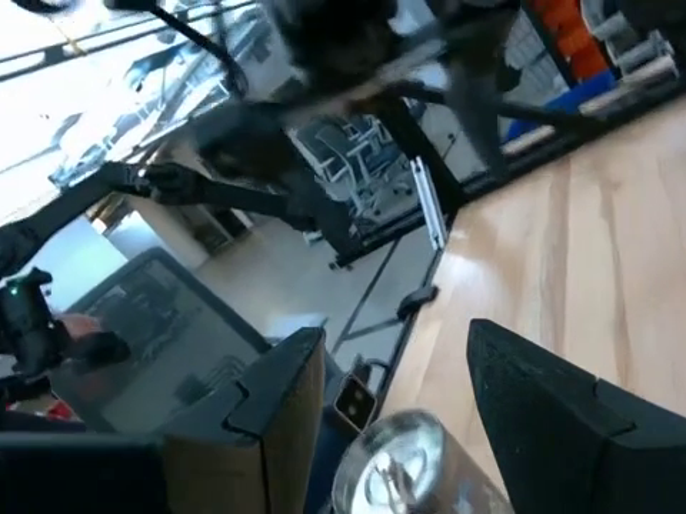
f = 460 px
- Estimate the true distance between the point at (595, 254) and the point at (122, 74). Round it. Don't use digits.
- one hundred eighty-two inches
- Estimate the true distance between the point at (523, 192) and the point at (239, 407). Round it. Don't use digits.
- twenty-six inches
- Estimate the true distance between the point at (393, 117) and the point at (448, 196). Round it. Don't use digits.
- six inches
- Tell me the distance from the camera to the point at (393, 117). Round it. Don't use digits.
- twenty-eight inches
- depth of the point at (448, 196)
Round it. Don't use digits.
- thirty inches
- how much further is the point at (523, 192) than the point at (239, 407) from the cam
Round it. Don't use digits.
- twenty-three inches
